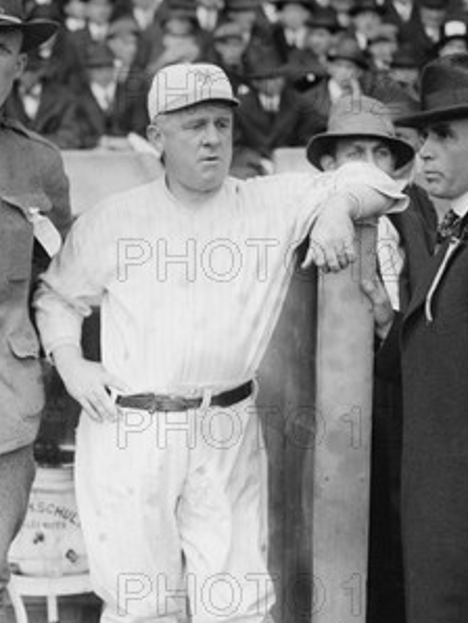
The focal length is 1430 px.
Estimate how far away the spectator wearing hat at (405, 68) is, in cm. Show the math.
Endpoints: (410, 45), (402, 87)
Actual size ≈ 31.0 cm
Size in pixels = √((410 − 402)² + (87 − 45)²) = 43 px
Depth = focal length × actual size ÷ size in pixels = 1430 × 31.0 ÷ 43 = 1030.9 cm
